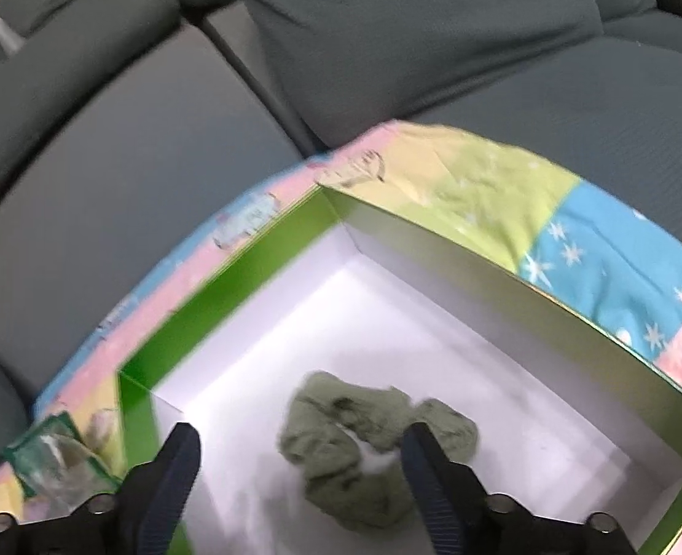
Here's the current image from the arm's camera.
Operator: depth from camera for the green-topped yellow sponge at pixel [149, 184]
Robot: No green-topped yellow sponge in view
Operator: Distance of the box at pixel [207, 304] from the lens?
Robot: About 9.8 inches
